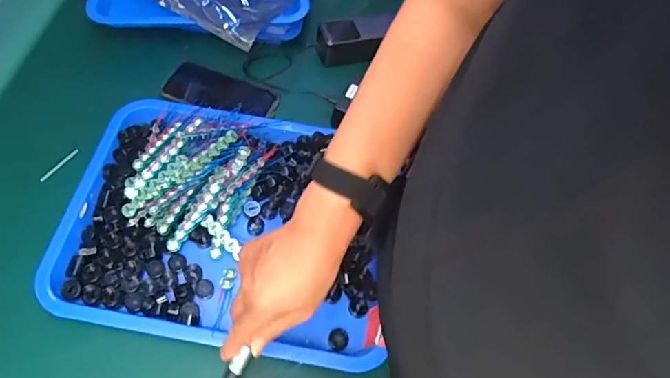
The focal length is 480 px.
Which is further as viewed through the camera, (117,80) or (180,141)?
(117,80)

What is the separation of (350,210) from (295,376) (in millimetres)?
216

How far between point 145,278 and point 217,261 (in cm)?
8.2

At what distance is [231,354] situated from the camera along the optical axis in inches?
16.97

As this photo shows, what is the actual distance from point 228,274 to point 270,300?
16.9 centimetres

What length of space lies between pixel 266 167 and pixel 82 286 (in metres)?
0.25

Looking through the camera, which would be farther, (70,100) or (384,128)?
(70,100)

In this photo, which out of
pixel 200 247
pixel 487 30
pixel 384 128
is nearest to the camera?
pixel 487 30

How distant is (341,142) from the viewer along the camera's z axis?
0.40 m

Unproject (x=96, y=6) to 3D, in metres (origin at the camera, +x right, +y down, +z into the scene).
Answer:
(-0.336, -0.257, 0.626)

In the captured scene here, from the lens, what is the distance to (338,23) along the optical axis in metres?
0.74

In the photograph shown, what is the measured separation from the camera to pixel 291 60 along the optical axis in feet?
2.46

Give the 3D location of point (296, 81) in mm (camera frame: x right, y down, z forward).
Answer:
(-61, -165, 720)

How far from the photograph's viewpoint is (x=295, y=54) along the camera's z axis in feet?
2.47

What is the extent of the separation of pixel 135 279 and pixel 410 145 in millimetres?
340

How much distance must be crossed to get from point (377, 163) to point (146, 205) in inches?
11.39

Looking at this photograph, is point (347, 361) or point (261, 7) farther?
point (261, 7)

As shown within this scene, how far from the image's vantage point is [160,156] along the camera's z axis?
0.56 m

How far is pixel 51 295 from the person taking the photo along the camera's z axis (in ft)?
1.54

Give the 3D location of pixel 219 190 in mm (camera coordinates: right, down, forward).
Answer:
(-141, 2, 563)

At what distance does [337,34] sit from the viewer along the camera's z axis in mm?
724

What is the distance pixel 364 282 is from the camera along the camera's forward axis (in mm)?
553

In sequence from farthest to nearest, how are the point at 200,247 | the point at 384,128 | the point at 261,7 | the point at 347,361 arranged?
the point at 261,7 > the point at 200,247 > the point at 347,361 > the point at 384,128
